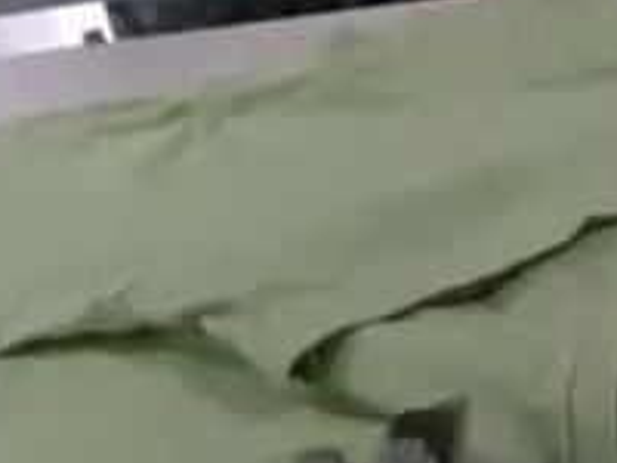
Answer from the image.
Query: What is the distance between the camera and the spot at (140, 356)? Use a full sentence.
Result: In this image, the depth of the spot at (140, 356) is roughly 372 mm.
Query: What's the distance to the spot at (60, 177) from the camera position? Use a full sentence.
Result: The distance from the camera to the spot at (60, 177) is 532 mm.
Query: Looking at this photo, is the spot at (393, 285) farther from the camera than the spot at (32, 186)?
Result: No
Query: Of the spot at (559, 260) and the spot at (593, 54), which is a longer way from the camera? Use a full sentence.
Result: Measured from the camera, the farther of the spot at (559, 260) and the spot at (593, 54) is the spot at (593, 54).
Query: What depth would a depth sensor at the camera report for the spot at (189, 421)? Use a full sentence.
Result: The depth of the spot at (189, 421) is 329 mm.
